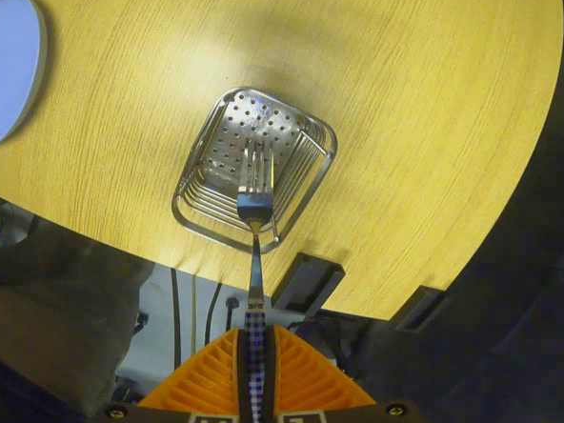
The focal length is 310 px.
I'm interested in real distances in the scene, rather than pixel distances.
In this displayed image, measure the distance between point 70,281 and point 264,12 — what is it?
21.59 inches

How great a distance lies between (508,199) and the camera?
12.82 inches

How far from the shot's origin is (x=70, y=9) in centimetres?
18.8

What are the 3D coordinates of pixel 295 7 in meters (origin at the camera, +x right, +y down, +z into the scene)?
(0.016, -0.206, 0.219)

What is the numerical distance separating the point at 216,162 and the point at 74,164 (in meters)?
0.153

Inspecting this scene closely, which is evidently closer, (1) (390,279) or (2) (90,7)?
(2) (90,7)

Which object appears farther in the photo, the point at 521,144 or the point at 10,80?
the point at 521,144

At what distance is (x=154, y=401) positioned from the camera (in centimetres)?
7.6

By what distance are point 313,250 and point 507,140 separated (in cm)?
27.5

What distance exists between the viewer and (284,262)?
34.1 cm

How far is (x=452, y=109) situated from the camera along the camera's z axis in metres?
0.270

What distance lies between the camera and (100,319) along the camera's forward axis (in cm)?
43.0

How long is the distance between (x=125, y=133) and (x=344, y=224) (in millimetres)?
242

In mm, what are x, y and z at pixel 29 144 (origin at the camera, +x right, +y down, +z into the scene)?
(-268, -82, 246)

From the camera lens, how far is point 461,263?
363mm

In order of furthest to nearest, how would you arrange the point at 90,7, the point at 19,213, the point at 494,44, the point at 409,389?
the point at 19,213 > the point at 409,389 > the point at 494,44 > the point at 90,7

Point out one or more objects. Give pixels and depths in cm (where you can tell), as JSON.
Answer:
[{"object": "table", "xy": [232, 23], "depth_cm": 22.3}, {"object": "fork", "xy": [255, 220]}, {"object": "wire cutlery holder", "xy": [250, 121]}, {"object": "plate", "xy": [9, 70]}]

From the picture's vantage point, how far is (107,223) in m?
0.299
